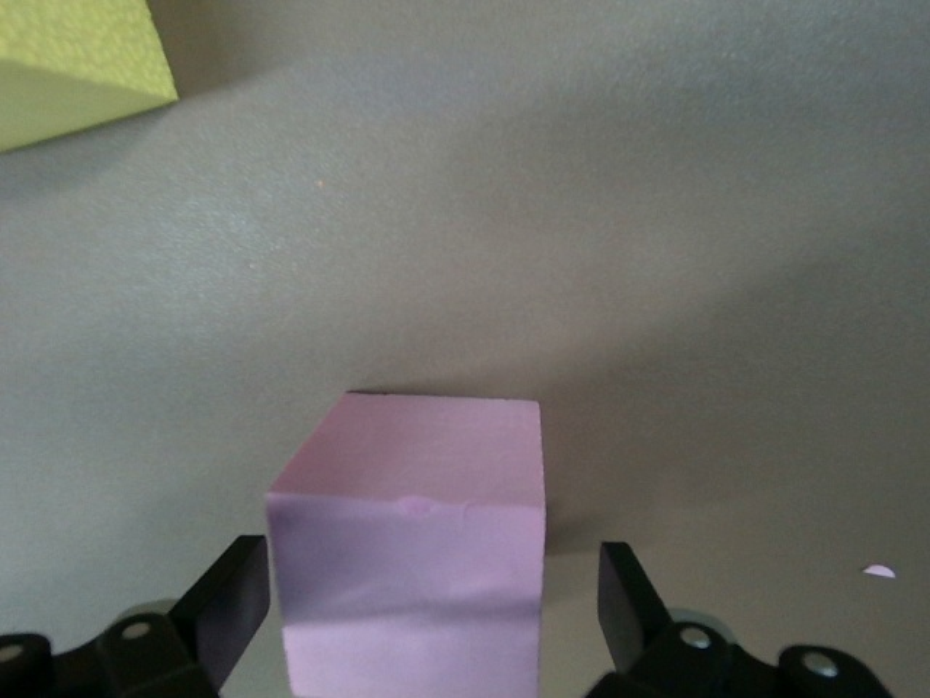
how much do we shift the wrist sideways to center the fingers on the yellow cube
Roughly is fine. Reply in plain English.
Lining my fingers up with the yellow cube takes a sideways move of 3 inches left.
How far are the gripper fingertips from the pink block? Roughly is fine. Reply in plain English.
The Euclidean distance from the gripper fingertips to the pink block is 2 inches.
